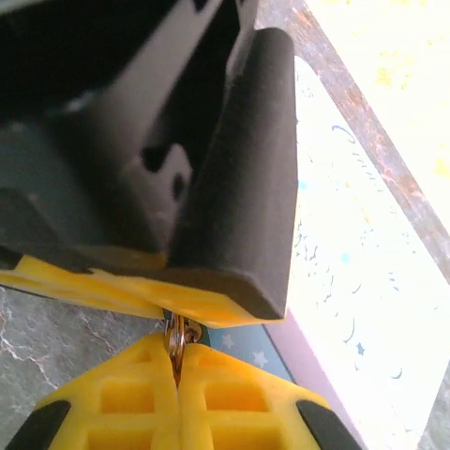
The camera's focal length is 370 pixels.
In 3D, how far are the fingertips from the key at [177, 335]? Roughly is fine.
0.01 m
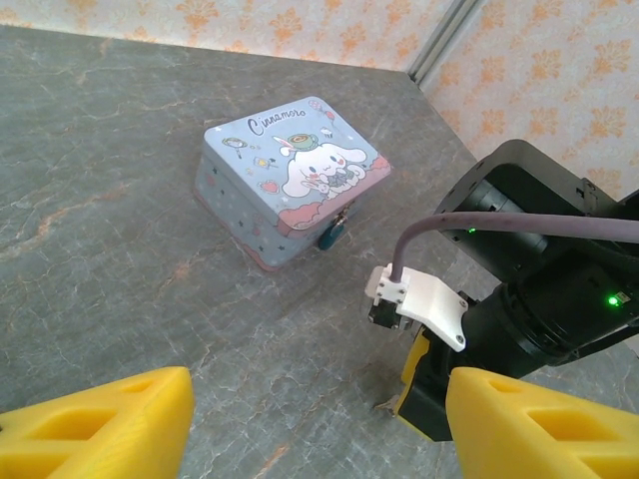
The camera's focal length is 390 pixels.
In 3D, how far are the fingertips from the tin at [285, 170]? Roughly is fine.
0.29 m
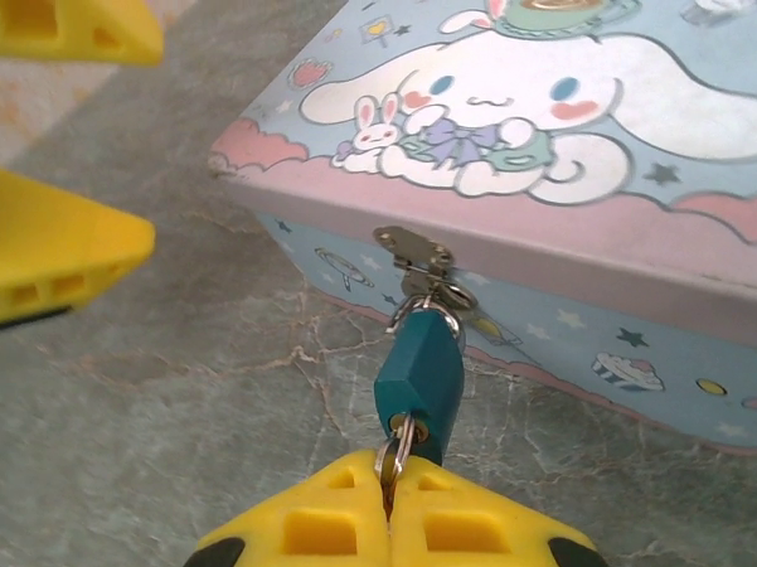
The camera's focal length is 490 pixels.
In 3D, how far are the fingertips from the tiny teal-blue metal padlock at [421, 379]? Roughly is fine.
0.02 m
